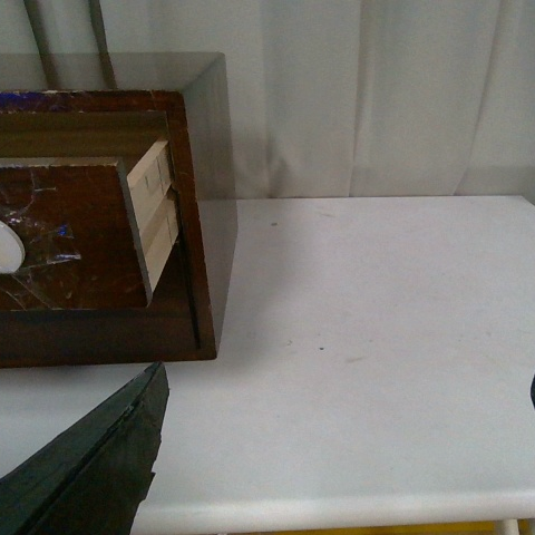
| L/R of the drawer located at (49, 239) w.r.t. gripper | left |
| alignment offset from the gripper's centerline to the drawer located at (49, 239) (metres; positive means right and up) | (-0.130, -0.022) |
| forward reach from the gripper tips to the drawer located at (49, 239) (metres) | 0.114 |
